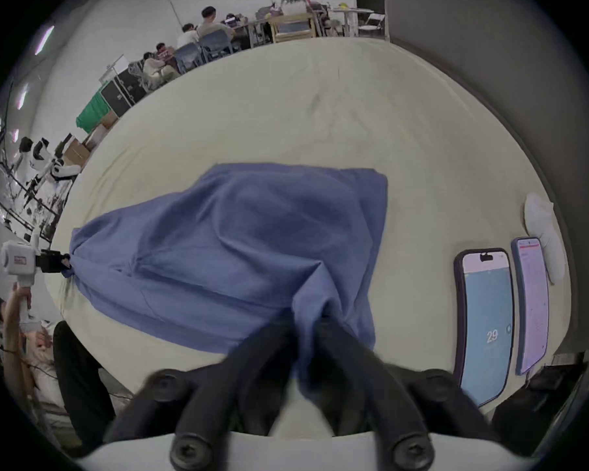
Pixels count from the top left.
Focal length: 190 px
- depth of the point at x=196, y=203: 235 millimeters
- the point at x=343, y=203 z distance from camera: 201 millimeters
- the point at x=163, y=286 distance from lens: 201 millimeters
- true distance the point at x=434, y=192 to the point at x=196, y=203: 300 millimeters
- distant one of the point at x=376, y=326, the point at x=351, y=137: the point at x=351, y=137
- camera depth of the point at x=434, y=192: 163 millimeters
